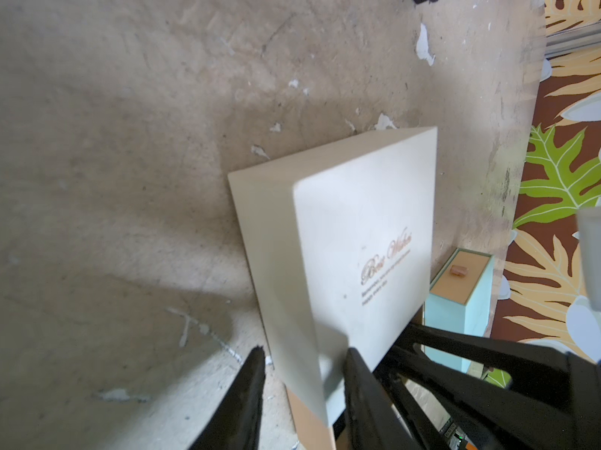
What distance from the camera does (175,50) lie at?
0.249ft

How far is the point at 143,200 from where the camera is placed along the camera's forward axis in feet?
0.251

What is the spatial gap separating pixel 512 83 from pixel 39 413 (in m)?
0.549

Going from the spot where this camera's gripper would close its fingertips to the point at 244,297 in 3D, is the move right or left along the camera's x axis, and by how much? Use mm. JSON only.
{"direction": "left", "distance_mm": 25}

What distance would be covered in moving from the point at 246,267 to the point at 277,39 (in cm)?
8.5

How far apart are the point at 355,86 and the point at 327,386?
131 mm

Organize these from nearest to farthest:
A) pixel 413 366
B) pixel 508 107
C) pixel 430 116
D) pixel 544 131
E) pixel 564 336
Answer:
pixel 413 366 → pixel 430 116 → pixel 508 107 → pixel 564 336 → pixel 544 131

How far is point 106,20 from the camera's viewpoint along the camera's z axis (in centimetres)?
6.5

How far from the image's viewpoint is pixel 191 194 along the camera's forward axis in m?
0.085

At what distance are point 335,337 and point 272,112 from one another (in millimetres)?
84

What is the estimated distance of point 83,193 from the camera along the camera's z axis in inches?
2.65

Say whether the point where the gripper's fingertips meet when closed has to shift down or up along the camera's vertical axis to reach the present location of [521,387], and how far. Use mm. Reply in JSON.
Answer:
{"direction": "down", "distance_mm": 25}

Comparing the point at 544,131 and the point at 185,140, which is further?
the point at 544,131

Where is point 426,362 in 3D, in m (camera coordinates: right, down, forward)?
(0.062, 0.063, 0.123)

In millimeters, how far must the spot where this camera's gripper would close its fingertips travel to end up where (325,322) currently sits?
24

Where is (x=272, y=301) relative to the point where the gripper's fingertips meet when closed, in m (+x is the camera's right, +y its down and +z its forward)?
(-0.013, -0.022, 0.000)

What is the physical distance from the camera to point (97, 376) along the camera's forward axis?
2.98 inches

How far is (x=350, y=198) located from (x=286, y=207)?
24 mm

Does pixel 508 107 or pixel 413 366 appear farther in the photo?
pixel 508 107

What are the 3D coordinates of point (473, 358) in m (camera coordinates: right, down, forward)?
(0.092, 0.066, 0.132)

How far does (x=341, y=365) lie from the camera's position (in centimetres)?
9.4

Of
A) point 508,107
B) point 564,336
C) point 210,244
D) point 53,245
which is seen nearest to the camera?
point 53,245

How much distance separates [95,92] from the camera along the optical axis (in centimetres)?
6.6

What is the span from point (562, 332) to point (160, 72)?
0.788m

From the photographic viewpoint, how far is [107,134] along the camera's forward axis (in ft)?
0.225

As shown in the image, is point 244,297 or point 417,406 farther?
point 417,406

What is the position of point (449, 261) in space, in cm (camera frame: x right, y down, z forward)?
(16.3, 3.7, 27.3)
